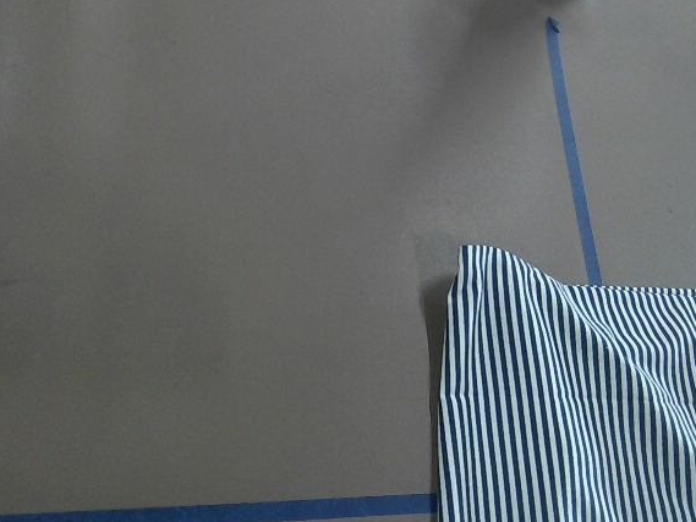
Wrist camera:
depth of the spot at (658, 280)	15 inches
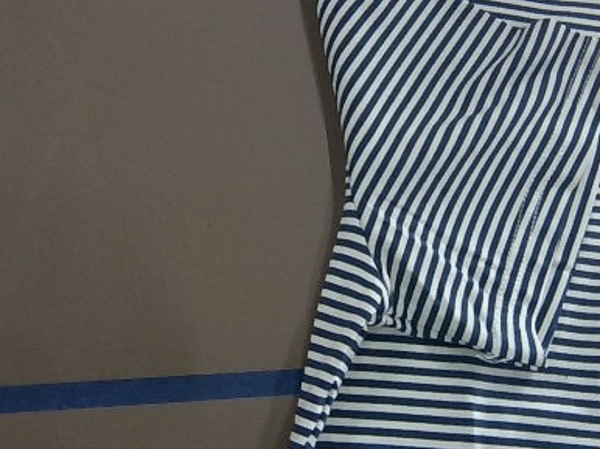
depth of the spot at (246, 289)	12 inches
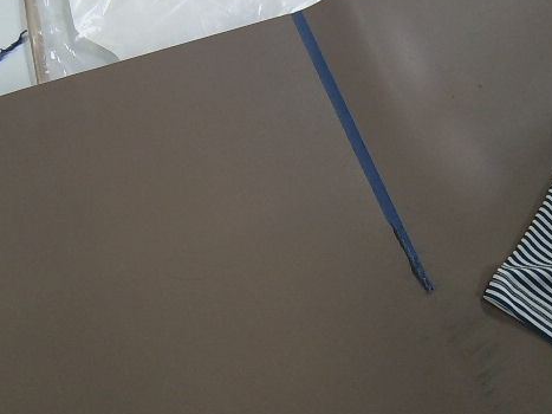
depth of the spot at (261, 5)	23 inches
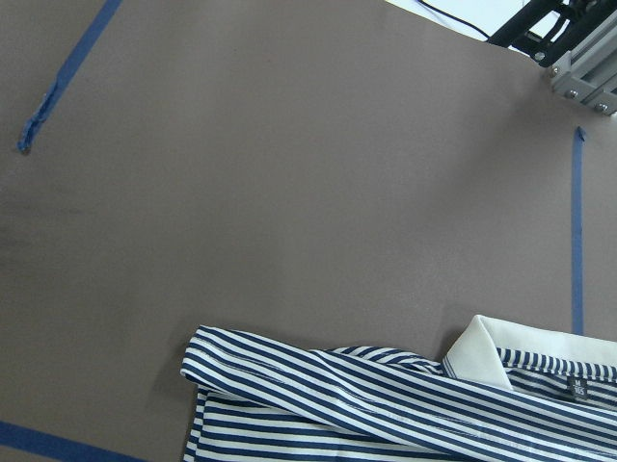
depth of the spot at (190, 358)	10 inches
